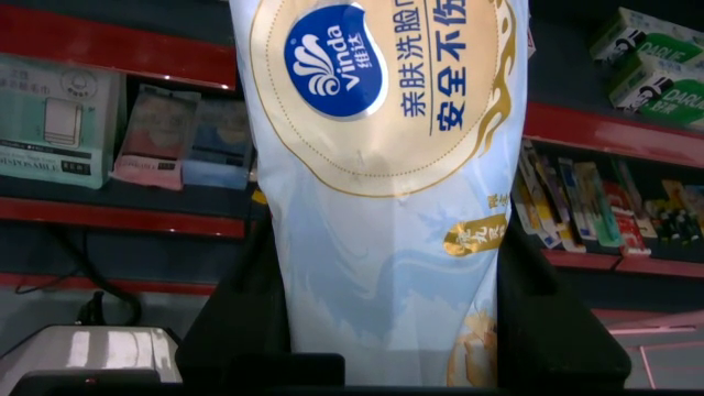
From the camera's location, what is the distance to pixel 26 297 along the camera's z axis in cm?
97.1

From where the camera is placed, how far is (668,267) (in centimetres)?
88.0

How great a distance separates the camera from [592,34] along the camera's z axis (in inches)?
17.92

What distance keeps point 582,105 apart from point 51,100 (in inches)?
31.03

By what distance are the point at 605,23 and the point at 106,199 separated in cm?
81.5

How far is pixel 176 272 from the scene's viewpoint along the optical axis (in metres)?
1.02

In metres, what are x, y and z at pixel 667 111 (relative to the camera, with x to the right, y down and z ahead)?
(0.363, -0.104, 0.409)

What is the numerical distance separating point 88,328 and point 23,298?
12.26 inches

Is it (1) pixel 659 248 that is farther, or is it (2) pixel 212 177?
(1) pixel 659 248

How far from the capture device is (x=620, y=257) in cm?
85.2

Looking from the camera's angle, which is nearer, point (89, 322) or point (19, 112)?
point (19, 112)

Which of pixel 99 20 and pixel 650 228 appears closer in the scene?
pixel 99 20

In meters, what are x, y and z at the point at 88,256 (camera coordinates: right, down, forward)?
(-0.705, 0.147, 0.978)

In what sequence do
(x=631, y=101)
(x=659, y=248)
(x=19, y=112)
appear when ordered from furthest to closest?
1. (x=659, y=248)
2. (x=19, y=112)
3. (x=631, y=101)

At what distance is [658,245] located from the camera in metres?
0.89

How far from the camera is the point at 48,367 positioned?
31.58 inches

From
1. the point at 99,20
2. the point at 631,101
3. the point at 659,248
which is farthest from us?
the point at 659,248

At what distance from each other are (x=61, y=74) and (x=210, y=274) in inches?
24.20

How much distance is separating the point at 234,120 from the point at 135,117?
0.18 meters

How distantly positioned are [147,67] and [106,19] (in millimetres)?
47

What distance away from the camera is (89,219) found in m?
0.67

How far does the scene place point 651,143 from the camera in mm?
429

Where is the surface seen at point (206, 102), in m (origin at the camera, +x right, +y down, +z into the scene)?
(-0.288, -0.201, 0.728)
